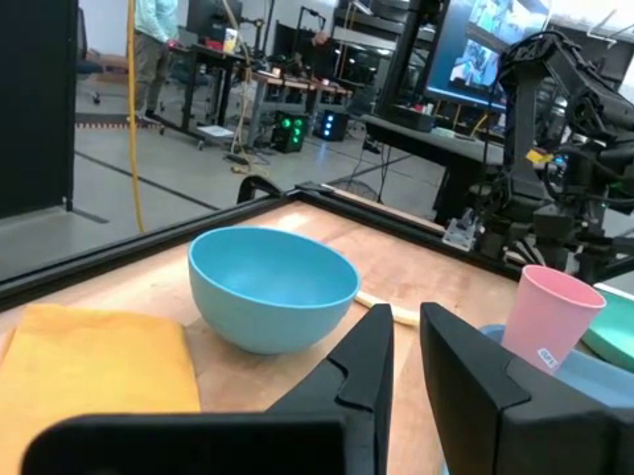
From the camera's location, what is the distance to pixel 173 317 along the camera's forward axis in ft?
1.361

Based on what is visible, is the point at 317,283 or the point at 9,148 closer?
the point at 317,283

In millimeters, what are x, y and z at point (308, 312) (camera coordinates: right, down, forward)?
(-6, 58, 334)

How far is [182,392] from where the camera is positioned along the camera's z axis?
12.60 inches

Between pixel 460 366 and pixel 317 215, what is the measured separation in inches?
28.74

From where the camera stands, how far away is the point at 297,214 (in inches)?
30.68

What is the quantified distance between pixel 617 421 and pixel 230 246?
417 millimetres

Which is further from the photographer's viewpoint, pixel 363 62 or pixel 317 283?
pixel 363 62

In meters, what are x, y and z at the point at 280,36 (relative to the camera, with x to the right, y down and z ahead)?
(-0.341, -1.946, 4.196)

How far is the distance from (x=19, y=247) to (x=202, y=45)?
2692 mm

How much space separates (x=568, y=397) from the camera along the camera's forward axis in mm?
56

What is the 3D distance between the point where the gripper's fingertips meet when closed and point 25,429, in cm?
27.2

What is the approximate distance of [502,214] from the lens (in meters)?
0.690

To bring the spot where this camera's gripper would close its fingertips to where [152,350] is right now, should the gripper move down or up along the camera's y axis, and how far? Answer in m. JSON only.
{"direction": "down", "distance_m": 0.067}

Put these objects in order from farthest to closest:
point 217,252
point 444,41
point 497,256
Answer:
1. point 444,41
2. point 497,256
3. point 217,252

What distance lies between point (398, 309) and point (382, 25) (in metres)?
4.437

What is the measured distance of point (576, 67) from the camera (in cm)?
59.3

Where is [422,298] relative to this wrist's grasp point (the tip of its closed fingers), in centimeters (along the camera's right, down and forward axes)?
(12.2, 6.3, 46.2)

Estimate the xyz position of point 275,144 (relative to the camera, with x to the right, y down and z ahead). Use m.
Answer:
(-0.402, -0.926, 4.341)

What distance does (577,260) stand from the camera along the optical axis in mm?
557

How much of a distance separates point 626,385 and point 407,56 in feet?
3.850

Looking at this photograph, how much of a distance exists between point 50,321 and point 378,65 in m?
4.527

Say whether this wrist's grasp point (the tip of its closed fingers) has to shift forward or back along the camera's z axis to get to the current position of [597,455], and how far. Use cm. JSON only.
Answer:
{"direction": "back", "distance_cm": 7.2}

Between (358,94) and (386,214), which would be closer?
(386,214)

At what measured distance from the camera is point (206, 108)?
4524 millimetres

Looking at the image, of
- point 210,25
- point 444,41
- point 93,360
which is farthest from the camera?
point 210,25

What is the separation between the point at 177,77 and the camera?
452.3 cm
